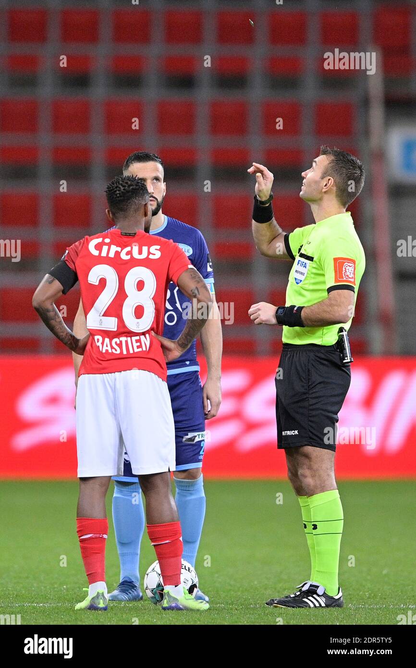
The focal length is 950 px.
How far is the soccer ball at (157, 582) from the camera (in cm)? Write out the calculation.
Endpoints: (143, 582), (198, 582)
Actual size ≈ 23.8 cm
Size in the image = 198 - 143 = 55 px
Distance = focal length × actual size / size in the image = 950 × 23.8 / 55 = 411.1 cm
